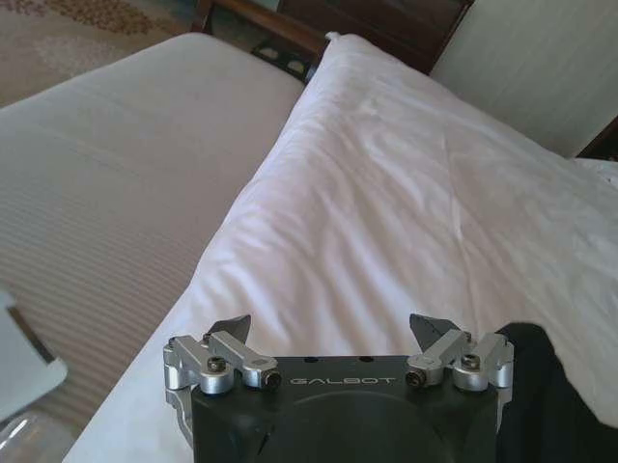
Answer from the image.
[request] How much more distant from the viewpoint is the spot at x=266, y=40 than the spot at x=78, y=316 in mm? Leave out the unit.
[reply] 2216
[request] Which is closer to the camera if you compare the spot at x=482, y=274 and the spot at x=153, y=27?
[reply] spot at x=482, y=274
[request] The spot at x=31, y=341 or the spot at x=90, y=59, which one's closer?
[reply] spot at x=31, y=341
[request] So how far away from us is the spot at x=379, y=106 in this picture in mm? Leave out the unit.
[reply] 912
